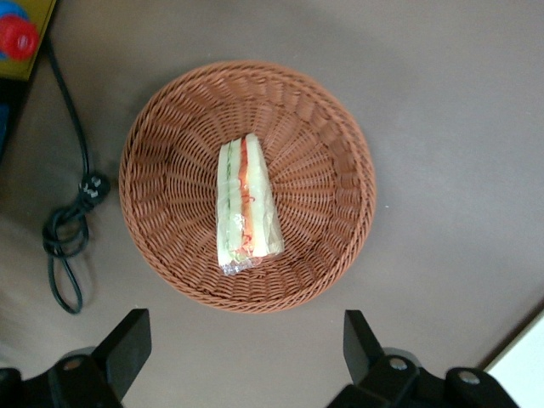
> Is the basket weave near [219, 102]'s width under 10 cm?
nope
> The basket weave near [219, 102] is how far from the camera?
roughly 386 mm
